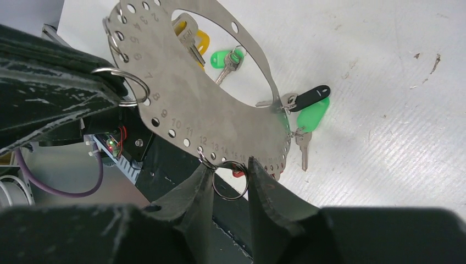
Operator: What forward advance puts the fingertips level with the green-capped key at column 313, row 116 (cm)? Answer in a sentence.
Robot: Depth-wise, along the approach, the green-capped key at column 313, row 116 lies in front of the fingers by 10.1cm.
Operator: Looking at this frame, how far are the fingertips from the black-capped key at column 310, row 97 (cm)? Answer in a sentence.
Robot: Measured at the fingertips, my distance to the black-capped key at column 310, row 97 is 14.8cm.
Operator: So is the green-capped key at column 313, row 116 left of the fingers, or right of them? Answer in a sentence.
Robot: For alignment with the green-capped key at column 313, row 116, the direction of travel is right.
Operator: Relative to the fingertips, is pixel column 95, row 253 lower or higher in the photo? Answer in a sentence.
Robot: Pixel column 95, row 253 is lower in the photo.
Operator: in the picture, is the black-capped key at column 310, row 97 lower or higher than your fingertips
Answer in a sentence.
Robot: The black-capped key at column 310, row 97 is higher in the picture.
